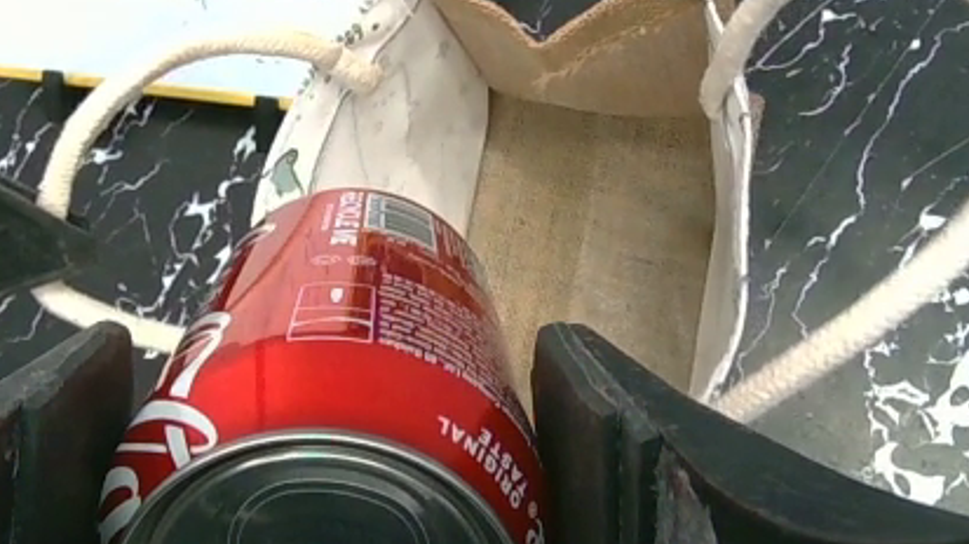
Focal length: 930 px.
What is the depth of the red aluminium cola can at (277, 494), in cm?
12.0
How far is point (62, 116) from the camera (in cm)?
56.6
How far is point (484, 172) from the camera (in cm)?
46.6
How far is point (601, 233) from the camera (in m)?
0.438
